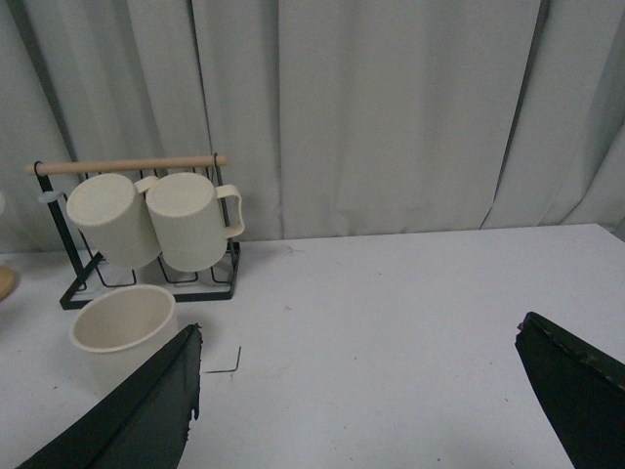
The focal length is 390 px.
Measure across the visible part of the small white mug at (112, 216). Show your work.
Real size ≈ 11.2 cm
Endpoints: (110, 173), (115, 264)
Size in pixels = sqrt((115 - 110)^2 + (264 - 173)^2) = 91 px
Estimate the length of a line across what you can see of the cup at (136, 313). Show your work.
Real size ≈ 9.4 cm
Endpoints: (86, 359), (165, 289)
Size in pixels = sqrt((165 - 86)^2 + (359 - 289)^2) = 106 px
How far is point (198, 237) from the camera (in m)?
0.448
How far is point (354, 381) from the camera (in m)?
0.409
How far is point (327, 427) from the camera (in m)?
0.363
